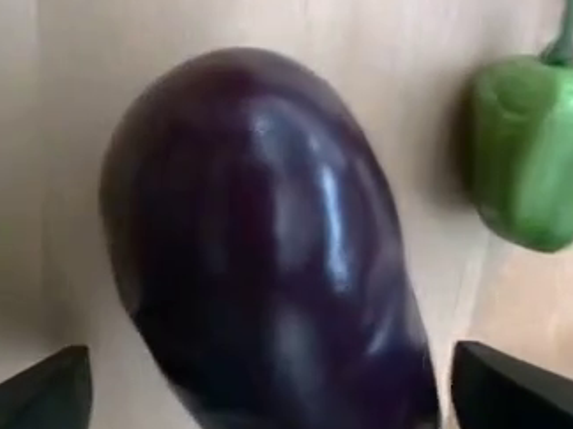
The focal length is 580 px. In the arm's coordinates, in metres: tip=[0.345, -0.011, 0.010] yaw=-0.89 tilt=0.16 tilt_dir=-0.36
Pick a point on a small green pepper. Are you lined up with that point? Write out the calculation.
Small green pepper: at (556, 129)
Going straight down, the gripper lands at: (262, 378)
Offset right in the image ≈ 0.047 m
Offset up in the image ≈ 0.045 m
Image right, in the arm's axes = (cos(yaw), sin(yaw)) = (cos(-0.89), sin(-0.89)) = (0.629, -0.777)
Image up, in the arm's axes = (-sin(yaw), cos(yaw)) = (0.777, 0.629)
Move = offset right × image right + offset up × image up = 0.047 × (0.629, -0.777) + 0.045 × (0.777, 0.629) = (0.065, -0.008) m
Goal = tip + move = (0.345, -0.011) + (0.065, -0.008) = (0.410, -0.019) m
Distance to move = √(0.065² + (-0.008)²) = 0.065 m
Lined up (within 0.02 m)? 0.065 ≥ 0.02, so no
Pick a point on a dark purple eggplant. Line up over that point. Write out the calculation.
Dark purple eggplant: at (275, 297)
Going straight down, the gripper lands at: (262, 378)
Offset right in the image ≈ -0.008 m (measured in the arm's xy plane; from this camera angle, the point appears right of the landing spot)
Offset up in the image ≈ 0.027 m
Image right, in the arm's axes = (cos(yaw), sin(yaw)) = (cos(-0.89), sin(-0.89)) = (0.629, -0.777)
Image up, in the arm's axes = (-sin(yaw), cos(yaw)) = (0.777, 0.629)
Move = offset right × image right + offset up × image up = -0.008 × (0.629, -0.777) + 0.027 × (0.777, 0.629) = (0.016, 0.023) m
Goal = tip + move = (0.345, -0.011) + (0.016, 0.023) = (0.361, 0.012) m
Distance to move = √(0.016² + 0.023²) = 0.028 m
Lined up to begin with (within 0.02 m)? 0.028 ≥ 0.02, so no
